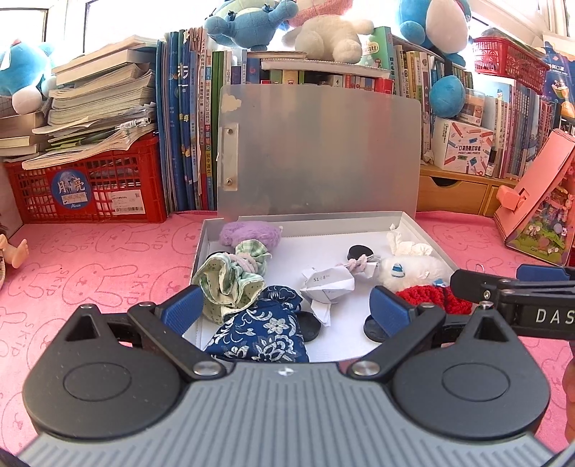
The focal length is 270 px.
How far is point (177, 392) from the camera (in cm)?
4.8
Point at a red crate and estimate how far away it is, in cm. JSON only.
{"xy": [76, 192], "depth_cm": 36.9}
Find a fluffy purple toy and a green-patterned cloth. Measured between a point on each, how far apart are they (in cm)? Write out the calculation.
Fluffy purple toy: pixel (234, 232), depth ≈ 31.2 cm
Green-patterned cloth: pixel (230, 287), depth ≈ 23.5 cm
Offset across the image ≈ 4.9 cm
Depth offset = 31.2 - 23.5 = 7.7 cm
Distance = √(offset across the image² + depth offset²) = √(4.9² + 7.7²) = 9.1 cm
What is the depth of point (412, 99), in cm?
36.6
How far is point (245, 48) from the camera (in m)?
0.37
